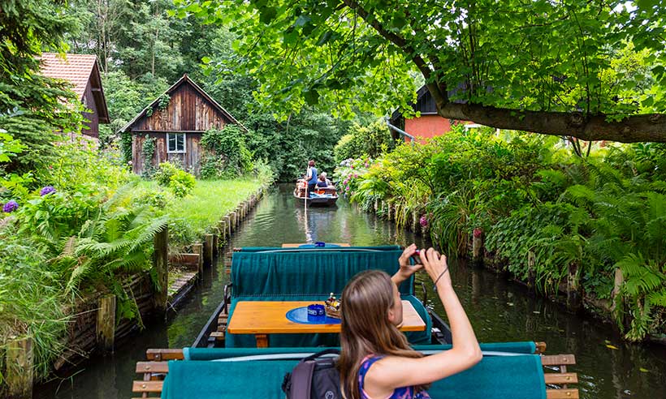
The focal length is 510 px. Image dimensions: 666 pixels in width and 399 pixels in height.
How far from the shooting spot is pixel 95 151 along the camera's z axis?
1433 centimetres

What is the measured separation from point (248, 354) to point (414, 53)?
609 centimetres

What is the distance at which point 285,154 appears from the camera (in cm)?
4875

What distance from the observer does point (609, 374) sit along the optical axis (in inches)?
243

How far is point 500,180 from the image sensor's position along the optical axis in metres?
12.1

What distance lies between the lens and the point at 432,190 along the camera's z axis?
15688 mm

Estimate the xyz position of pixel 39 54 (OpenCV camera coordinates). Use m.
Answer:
(-5.73, -2.83, 9.99)

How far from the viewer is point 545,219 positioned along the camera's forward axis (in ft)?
31.7

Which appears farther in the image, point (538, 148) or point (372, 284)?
point (538, 148)

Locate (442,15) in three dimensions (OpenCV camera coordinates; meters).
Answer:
(1.63, -2.76, 7.64)

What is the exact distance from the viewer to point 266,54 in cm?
996

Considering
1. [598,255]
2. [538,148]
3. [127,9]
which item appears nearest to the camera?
[598,255]

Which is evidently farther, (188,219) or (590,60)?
(188,219)

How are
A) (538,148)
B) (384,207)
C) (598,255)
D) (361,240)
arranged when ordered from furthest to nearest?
(384,207), (361,240), (538,148), (598,255)

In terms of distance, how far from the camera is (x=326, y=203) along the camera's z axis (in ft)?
81.4

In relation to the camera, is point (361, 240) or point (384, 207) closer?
point (361, 240)

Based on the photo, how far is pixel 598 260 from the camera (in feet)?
25.8

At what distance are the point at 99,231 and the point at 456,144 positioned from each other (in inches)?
425

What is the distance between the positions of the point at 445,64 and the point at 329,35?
2.57m

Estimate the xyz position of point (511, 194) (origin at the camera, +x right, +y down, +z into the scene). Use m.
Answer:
(3.88, -0.11, 11.16)

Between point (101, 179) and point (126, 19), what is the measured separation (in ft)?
149

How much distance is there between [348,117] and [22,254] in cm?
777

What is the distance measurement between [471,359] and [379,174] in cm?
1894
